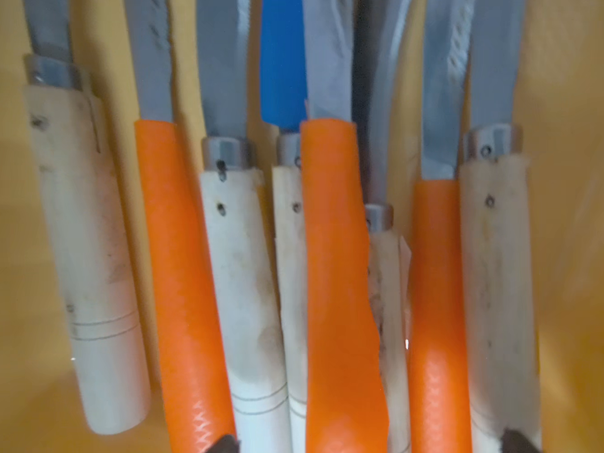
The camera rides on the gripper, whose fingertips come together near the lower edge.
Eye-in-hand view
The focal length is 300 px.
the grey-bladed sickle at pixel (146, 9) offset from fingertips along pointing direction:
6 centimetres.
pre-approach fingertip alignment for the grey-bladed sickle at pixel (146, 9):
Left 7 centimetres / up 11 centimetres.
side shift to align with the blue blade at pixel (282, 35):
Left 2 centimetres.
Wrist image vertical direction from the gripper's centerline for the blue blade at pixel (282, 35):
Up.
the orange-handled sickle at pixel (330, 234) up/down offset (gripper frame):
Up 6 centimetres.
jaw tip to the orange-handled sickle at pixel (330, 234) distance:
6 centimetres.
